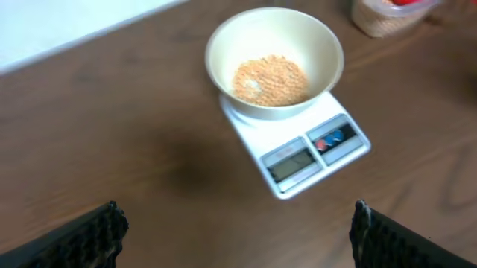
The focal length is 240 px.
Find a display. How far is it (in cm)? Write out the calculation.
Location: (299, 161)
Endpoints: (272, 176), (310, 154)
Size in pixels = √((310 - 272)² + (176 - 154)²) = 44 px
Real size ≈ 6.1 cm
Depth = focal length × real size / size in pixels = 240 × 6.1 / 44 = 33.3 cm
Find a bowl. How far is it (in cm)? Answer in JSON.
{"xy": [265, 32], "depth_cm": 35.9}
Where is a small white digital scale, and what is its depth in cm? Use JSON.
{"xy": [305, 145], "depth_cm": 33.3}
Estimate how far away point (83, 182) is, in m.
0.35
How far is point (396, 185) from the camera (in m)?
0.32
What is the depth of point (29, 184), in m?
0.35
